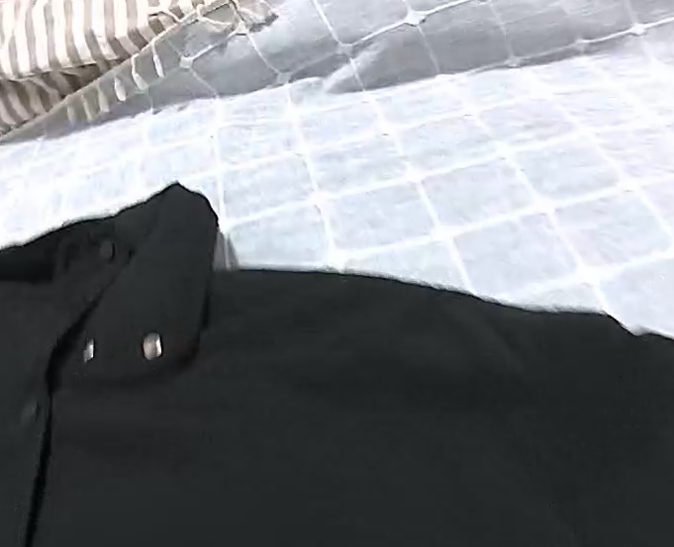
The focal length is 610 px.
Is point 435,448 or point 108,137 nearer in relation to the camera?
point 435,448

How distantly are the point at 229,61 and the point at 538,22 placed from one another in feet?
0.952

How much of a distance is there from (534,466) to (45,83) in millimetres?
610

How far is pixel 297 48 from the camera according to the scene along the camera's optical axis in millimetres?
542

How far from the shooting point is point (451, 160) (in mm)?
438

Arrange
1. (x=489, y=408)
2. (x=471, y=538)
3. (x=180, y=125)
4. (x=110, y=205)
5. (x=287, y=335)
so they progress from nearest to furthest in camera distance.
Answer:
(x=471, y=538), (x=489, y=408), (x=287, y=335), (x=110, y=205), (x=180, y=125)

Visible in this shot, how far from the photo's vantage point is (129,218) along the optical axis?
0.412 m

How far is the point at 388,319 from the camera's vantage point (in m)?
0.294

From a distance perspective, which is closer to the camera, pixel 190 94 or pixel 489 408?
pixel 489 408

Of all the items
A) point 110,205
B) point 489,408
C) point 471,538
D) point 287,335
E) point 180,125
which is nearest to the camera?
point 471,538

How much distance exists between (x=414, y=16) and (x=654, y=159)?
0.781ft

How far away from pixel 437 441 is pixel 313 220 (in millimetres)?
201

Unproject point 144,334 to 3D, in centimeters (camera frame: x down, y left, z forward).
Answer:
(3.2, 10.5, 32.2)

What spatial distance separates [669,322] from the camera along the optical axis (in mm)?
297

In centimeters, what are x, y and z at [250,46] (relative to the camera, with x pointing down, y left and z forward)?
(-21.8, 7.2, 54.9)

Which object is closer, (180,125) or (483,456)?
(483,456)

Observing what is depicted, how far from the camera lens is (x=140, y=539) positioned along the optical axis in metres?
0.239

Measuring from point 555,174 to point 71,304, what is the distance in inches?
13.19

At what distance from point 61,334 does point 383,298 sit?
0.634 ft

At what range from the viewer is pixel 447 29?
51.6 centimetres

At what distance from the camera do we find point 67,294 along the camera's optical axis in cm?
37.3

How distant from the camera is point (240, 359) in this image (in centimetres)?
30.4

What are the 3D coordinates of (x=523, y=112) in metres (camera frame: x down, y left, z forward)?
(-0.136, -0.152, 0.472)
